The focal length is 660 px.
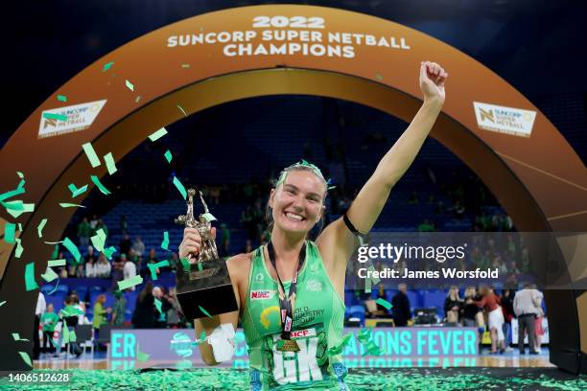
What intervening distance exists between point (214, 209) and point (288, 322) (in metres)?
21.2

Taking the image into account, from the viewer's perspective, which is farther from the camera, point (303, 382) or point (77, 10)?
point (77, 10)

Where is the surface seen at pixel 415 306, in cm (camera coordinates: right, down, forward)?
(308, 279, 1658)

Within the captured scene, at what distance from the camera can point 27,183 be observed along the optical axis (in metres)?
7.80

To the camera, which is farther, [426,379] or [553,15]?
[553,15]

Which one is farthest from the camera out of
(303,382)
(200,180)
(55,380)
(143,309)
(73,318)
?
(200,180)

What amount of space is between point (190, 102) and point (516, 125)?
13.5ft

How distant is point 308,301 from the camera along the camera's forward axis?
275 centimetres

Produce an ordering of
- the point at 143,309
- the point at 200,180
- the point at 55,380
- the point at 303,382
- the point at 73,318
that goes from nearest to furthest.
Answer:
1. the point at 303,382
2. the point at 55,380
3. the point at 143,309
4. the point at 73,318
5. the point at 200,180

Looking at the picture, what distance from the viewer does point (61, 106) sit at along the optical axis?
804cm

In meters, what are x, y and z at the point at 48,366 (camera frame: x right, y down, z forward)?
(-4.34, 3.03, 11.64)

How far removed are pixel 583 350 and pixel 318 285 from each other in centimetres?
645

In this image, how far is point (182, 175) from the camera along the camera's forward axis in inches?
1035

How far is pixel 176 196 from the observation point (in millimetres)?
25094

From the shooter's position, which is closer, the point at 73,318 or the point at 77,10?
the point at 73,318

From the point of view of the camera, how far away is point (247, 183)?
25000 mm

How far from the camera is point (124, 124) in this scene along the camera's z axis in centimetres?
794

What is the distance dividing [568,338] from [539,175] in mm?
2093

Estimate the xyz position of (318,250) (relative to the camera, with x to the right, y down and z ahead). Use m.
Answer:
(0.12, 0.25, 2.99)

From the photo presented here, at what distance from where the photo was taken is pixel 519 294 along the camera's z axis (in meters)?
14.2

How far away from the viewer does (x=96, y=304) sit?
15.1 m

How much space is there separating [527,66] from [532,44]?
985 millimetres

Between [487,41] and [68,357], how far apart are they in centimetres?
2315
